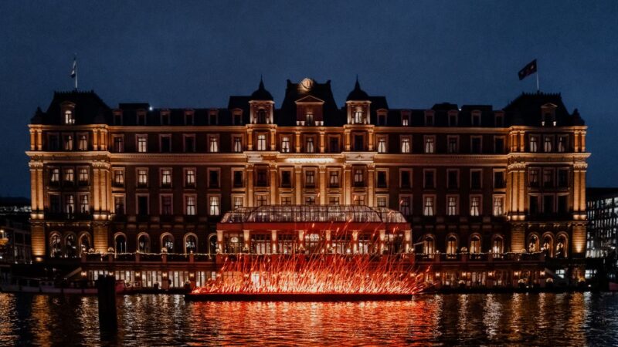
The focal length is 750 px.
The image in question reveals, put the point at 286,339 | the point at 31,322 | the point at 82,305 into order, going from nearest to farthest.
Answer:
the point at 286,339, the point at 31,322, the point at 82,305

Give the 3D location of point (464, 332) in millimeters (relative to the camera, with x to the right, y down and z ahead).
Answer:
(11225, 11504, 53875)

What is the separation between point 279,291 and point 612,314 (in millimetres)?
32461

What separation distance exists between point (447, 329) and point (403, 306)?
15963mm

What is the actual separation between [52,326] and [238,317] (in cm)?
1458

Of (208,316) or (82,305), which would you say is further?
(82,305)

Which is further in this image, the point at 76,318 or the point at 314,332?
the point at 76,318

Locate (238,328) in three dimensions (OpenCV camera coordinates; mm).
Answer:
(-5218, 11435, 55156)

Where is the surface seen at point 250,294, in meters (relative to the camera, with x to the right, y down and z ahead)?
(-6.01, 12.54, 77.00)

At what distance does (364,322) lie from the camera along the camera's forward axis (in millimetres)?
58344

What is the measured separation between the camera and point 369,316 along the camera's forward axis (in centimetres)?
6244

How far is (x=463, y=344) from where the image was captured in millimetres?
49000

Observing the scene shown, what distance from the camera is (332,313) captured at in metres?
64.9

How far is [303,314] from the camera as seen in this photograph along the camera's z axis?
6353 cm

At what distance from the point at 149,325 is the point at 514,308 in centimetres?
3449

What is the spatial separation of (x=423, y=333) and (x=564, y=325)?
13083 mm

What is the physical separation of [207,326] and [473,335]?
19.5 metres

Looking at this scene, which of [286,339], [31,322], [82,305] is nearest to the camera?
[286,339]

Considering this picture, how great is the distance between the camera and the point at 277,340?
162 feet

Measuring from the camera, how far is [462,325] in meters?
58.0

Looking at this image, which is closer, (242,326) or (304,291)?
(242,326)

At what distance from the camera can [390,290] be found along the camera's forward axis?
259 feet

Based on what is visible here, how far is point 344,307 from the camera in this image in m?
70.3
